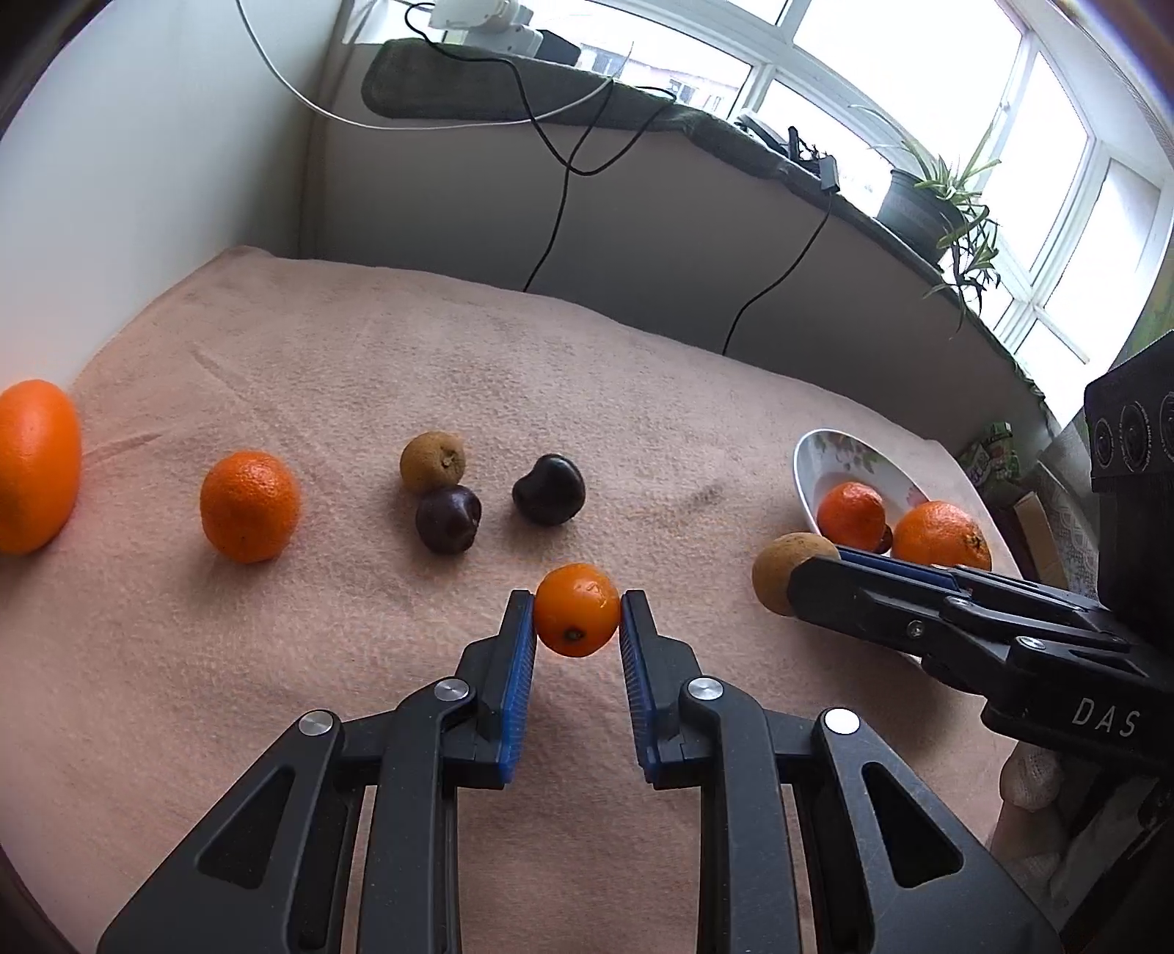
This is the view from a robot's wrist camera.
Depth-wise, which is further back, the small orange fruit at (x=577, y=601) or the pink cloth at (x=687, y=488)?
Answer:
pink cloth
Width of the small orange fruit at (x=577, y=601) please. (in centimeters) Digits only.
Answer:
2.2
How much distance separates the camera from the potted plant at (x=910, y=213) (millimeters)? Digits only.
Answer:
423
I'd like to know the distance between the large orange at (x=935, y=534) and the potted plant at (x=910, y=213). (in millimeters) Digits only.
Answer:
555
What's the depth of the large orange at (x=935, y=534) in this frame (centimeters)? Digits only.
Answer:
19.1
